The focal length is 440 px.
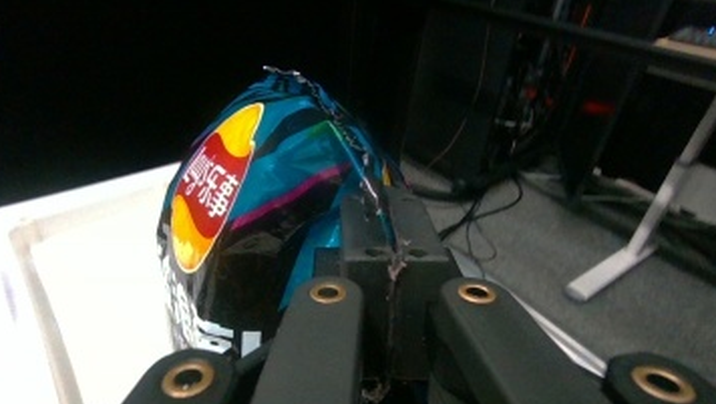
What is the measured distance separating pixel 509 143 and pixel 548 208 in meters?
0.301

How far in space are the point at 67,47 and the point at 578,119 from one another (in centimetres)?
175.6

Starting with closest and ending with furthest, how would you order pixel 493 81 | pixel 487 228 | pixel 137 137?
pixel 137 137
pixel 493 81
pixel 487 228

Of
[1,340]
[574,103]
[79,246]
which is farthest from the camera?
[574,103]

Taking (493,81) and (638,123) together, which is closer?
(493,81)

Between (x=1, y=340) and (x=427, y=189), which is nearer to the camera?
(x=1, y=340)

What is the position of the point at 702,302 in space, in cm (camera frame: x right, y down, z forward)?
(108.3, 31.7, 142.9)

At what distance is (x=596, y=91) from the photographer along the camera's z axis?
1.669m

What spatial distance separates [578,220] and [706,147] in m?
0.483

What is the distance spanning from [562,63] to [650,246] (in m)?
0.794

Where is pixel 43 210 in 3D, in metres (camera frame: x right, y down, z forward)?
(-0.423, 0.011, 0.560)

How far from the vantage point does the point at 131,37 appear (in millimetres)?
1122

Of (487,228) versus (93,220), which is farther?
(487,228)

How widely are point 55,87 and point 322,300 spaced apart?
4.224 ft

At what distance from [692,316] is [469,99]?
962mm

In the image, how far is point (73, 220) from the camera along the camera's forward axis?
0.523 metres

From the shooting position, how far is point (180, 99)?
1.277 meters

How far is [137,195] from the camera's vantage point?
569 millimetres

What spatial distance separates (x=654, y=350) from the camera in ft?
4.112

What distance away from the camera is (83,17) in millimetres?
1036

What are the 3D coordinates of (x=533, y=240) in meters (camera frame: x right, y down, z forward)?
(0.635, 0.139, 1.620)

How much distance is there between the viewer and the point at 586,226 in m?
1.717

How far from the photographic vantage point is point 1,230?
520 mm
